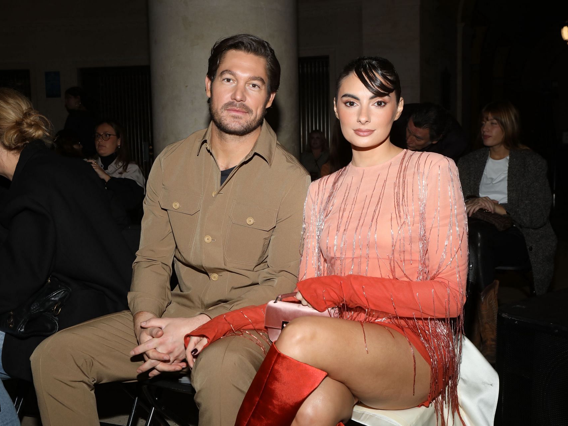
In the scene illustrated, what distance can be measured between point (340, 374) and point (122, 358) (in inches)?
37.4

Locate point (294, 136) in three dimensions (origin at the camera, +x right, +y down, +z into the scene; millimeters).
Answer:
(74, -528, 3687)

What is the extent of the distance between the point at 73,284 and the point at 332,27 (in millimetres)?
7882

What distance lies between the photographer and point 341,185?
206 centimetres

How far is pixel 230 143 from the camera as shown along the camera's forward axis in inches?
93.3

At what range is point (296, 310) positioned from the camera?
1.78 meters

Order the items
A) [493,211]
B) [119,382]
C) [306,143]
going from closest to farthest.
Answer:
[119,382], [493,211], [306,143]

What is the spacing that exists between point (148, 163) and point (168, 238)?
8380 mm

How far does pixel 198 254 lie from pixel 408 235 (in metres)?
0.89

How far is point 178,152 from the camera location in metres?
2.42

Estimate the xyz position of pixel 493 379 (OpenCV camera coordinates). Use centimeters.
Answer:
(71, 56, 179)

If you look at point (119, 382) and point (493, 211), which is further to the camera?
point (493, 211)

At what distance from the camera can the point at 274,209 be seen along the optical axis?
2.23 metres

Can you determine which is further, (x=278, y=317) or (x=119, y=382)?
(x=119, y=382)

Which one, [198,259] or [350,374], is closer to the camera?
[350,374]

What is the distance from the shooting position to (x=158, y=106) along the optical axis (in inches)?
143

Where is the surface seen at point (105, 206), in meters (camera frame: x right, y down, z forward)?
(-0.78, -0.03, 2.34)

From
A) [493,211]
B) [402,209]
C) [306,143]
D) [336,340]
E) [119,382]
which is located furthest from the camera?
[306,143]

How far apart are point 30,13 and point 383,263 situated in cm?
1056

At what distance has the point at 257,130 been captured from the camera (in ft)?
7.80

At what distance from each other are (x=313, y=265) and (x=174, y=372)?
26.4 inches

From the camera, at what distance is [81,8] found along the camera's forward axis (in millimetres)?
10076

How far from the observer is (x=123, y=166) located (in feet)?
16.2
